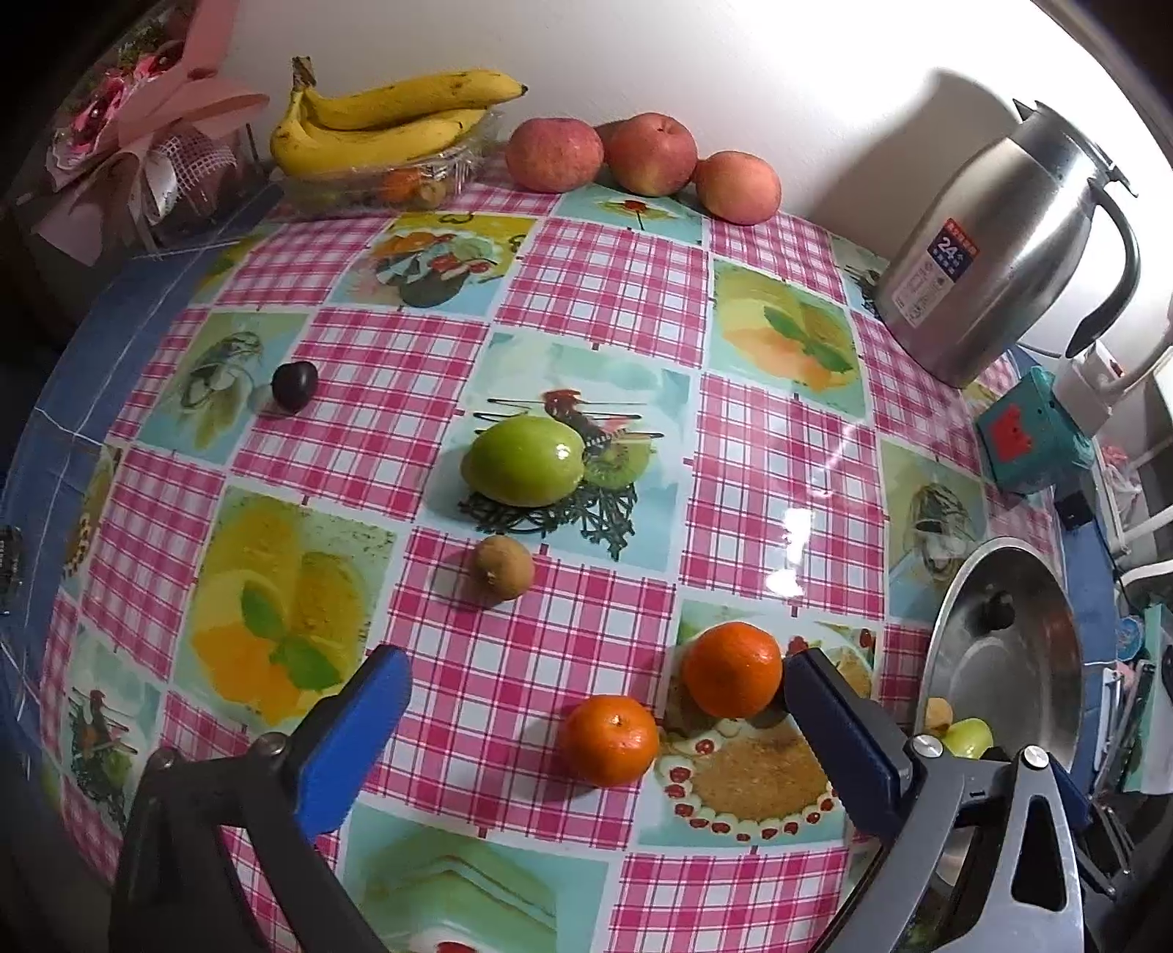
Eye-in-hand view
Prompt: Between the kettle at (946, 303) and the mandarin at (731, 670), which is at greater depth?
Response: The kettle.

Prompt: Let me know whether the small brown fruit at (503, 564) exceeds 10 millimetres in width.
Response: Yes.

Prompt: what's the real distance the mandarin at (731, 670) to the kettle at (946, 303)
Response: Around 312 millimetres.

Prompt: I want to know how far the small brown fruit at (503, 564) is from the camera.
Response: Around 170 millimetres.

